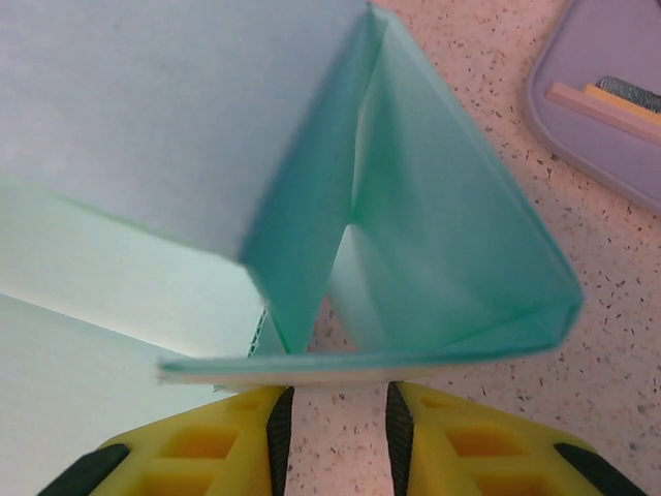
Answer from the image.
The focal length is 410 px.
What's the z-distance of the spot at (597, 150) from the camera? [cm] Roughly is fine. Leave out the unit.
21
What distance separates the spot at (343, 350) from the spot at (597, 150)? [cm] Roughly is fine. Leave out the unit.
17
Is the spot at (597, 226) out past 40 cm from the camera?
no
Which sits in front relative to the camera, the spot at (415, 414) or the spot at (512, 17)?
spot at (415, 414)
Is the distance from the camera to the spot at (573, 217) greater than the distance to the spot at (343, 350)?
yes
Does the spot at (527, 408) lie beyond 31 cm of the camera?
no
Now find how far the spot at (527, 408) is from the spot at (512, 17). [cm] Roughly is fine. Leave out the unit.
22
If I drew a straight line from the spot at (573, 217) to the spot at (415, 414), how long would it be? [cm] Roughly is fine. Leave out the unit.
18
